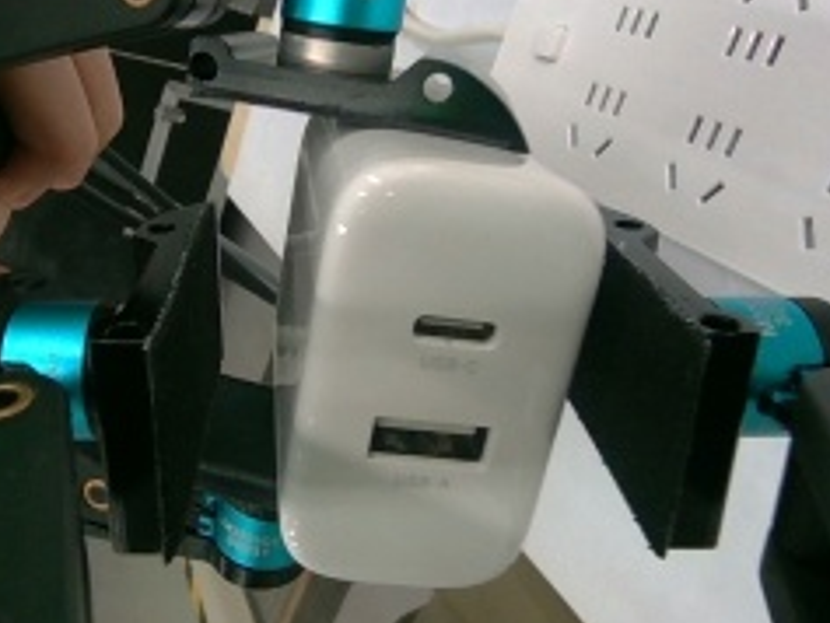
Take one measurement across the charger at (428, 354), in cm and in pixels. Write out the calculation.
Actual span ≈ 4.0 cm
Opposite edges: (391, 584), (462, 145)
Span in pixels = √((462 - 391)² + (584 - 145)²) = 445 px
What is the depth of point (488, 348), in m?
0.061
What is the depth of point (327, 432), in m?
0.064
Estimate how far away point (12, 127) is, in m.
0.149
